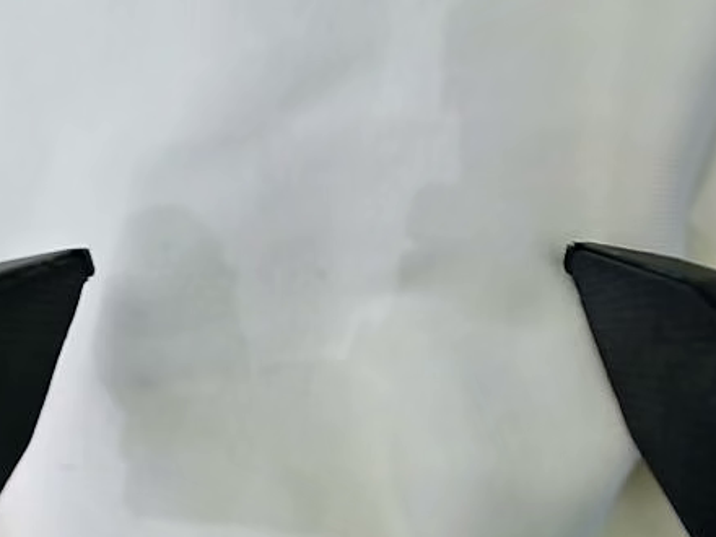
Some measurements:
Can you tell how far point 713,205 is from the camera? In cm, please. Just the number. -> 9.4
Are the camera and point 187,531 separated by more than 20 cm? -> No.
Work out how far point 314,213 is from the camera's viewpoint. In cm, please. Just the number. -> 10.7
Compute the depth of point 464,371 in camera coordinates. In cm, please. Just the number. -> 9.7
